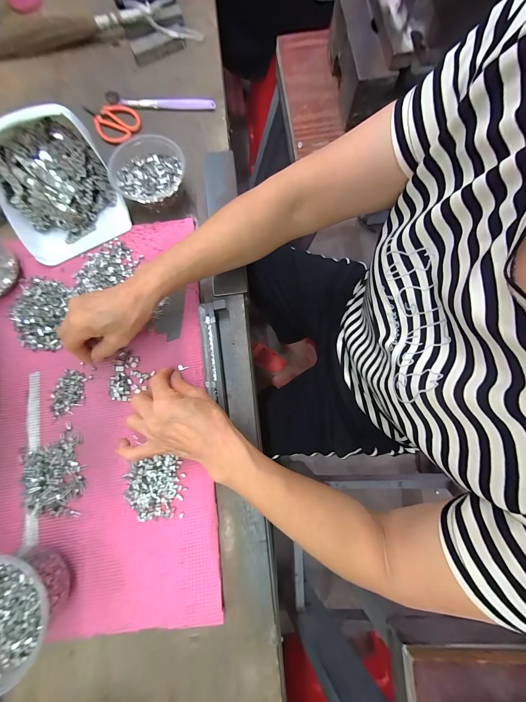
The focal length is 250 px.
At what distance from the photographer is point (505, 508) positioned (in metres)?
0.167

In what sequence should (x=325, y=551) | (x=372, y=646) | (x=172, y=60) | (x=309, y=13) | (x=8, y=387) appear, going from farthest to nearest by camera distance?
1. (x=309, y=13)
2. (x=372, y=646)
3. (x=172, y=60)
4. (x=8, y=387)
5. (x=325, y=551)

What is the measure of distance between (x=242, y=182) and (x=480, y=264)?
1.345 meters

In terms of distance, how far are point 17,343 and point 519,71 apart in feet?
1.841

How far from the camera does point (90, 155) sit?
1.221 feet

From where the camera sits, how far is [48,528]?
0.310 meters

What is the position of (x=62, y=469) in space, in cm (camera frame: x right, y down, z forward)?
(-25.4, 15.0, 32.2)

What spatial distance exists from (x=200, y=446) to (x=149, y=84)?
623 millimetres

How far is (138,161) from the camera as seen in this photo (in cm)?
38.1

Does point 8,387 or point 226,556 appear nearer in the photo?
point 226,556

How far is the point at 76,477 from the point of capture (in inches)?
12.65

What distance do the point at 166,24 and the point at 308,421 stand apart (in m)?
0.811

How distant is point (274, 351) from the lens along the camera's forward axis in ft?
3.422

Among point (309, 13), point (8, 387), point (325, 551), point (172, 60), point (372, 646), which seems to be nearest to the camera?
point (325, 551)

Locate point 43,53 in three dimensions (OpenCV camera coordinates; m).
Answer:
(-0.411, -0.557, 0.476)

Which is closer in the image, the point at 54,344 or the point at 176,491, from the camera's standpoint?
the point at 176,491

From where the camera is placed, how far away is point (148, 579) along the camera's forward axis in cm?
29.9

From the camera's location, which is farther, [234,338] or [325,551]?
[234,338]

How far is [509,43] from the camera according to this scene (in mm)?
153

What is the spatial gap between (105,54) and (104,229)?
37.9cm

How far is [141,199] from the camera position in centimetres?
36.3

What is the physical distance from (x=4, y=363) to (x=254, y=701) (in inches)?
20.31

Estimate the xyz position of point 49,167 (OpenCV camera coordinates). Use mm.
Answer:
(-298, -256, 353)
